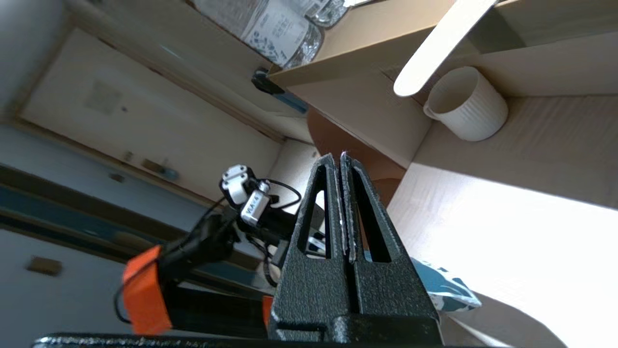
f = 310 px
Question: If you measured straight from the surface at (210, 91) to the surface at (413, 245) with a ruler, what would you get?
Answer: About 220.7 centimeters apart.

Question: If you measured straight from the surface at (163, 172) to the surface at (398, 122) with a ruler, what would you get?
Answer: About 228.5 centimeters apart.

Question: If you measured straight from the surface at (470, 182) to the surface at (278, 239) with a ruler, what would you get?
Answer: About 32.1 centimeters apart.

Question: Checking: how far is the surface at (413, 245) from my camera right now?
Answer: It's 53.6 centimeters away.

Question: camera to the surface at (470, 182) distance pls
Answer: I'd estimate 50.7 centimeters.

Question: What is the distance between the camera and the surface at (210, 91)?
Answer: About 238.7 centimeters from the camera.

